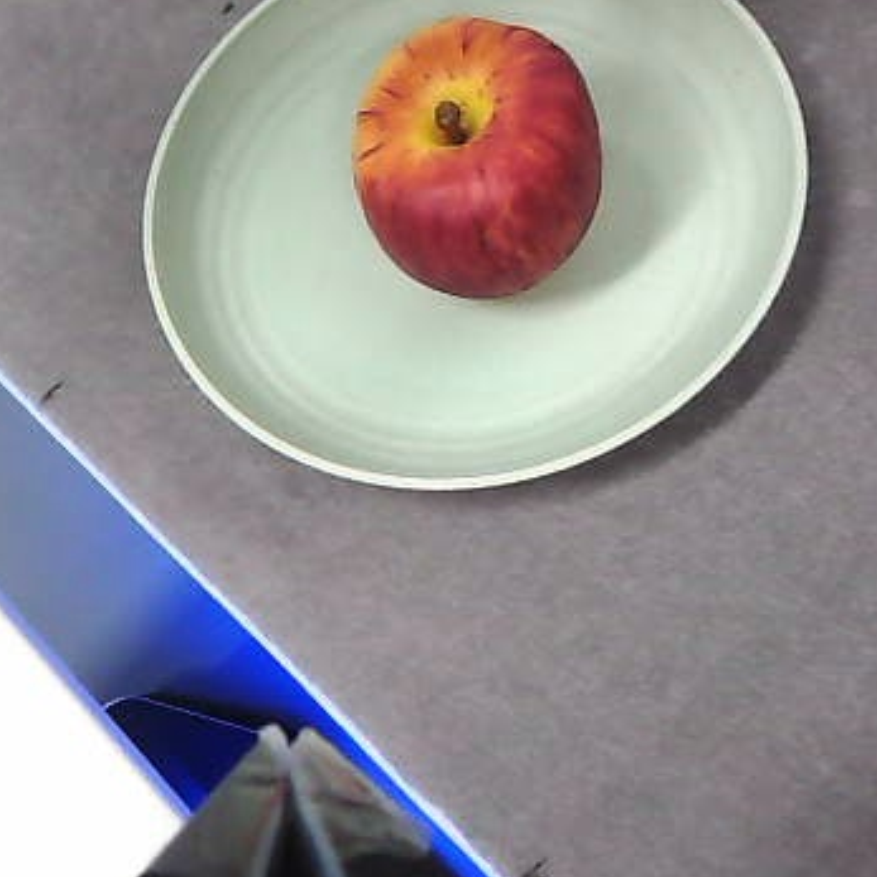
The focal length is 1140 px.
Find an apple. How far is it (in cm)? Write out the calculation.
Pixel: (473, 155)
Opposite edges: (355, 157), (600, 157)
Size in pixels = 600 - 355 = 245 px
True size ~ 6.7 cm
Distance from the camera = focal length * true size / size in pixels = 1140 * 6.7 / 245 = 31.2 cm
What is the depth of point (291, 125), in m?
0.398
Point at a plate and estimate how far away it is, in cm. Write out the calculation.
Pixel: (296, 327)
Opposite edges: (142, 218), (802, 218)
Size in pixels = 802 - 142 = 660 px
True size ~ 20.1 cm
Distance from the camera = focal length * true size / size in pixels = 1140 * 20.1 / 660 = 34.7 cm
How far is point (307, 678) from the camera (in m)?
0.340
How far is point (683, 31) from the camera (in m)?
0.359
